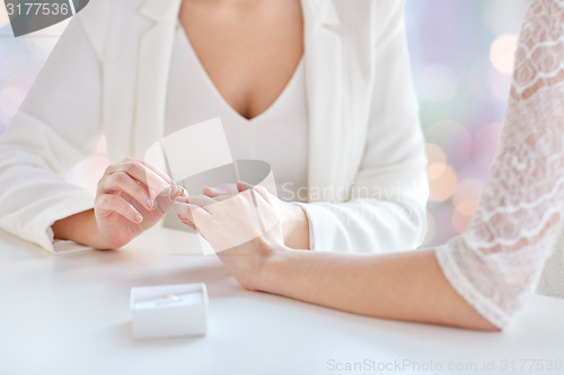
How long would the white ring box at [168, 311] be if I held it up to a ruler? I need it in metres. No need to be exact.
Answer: I'd say 0.07m.
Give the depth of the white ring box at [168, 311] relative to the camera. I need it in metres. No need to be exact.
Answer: It's 0.78m away.
